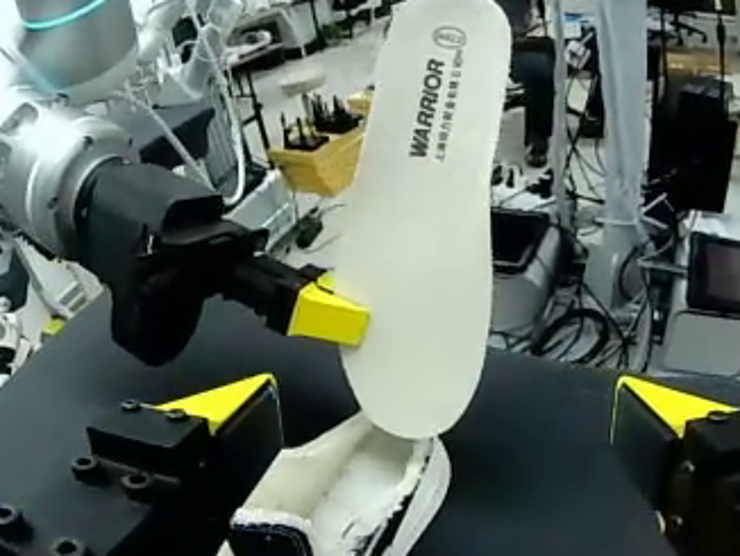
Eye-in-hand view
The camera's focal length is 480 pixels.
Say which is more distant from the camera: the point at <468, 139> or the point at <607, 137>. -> The point at <607, 137> is further.
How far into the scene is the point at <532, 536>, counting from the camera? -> I'd estimate 27.1 cm.
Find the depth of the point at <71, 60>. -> It's roughly 27.6 cm from the lens.
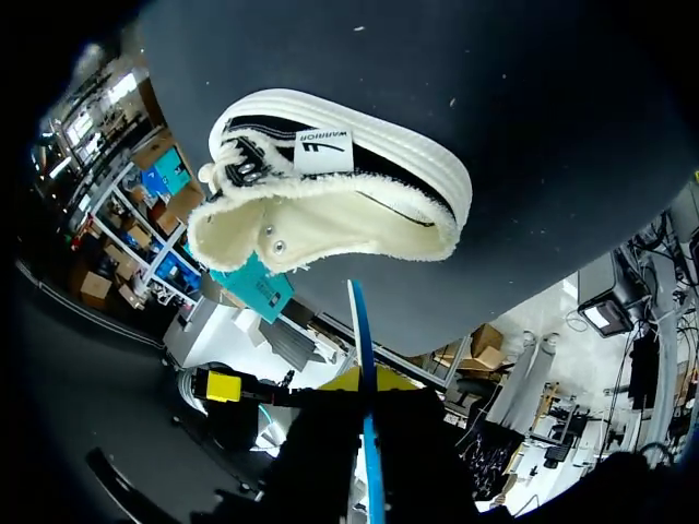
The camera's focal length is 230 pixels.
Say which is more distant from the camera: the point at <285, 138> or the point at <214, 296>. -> The point at <214, 296> is further.
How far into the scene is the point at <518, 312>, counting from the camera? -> I'd estimate 138.2 cm.
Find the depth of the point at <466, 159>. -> It's roughly 12.3 cm from the lens.
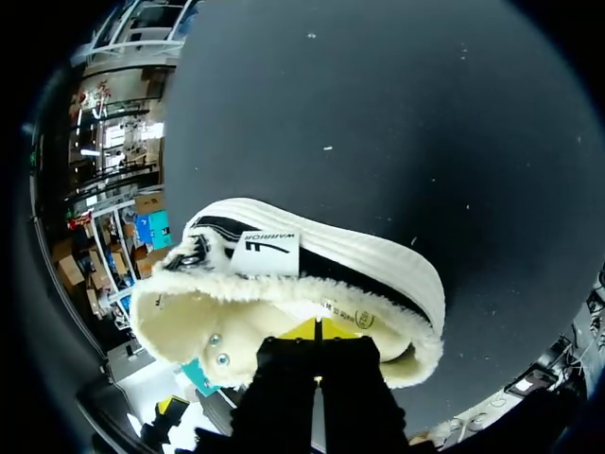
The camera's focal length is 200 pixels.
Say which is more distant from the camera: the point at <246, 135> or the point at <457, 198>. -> The point at <246, 135> is further.
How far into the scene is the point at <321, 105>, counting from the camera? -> I'd estimate 10.5 cm.
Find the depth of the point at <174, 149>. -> It's roughly 28.5 cm from the lens.
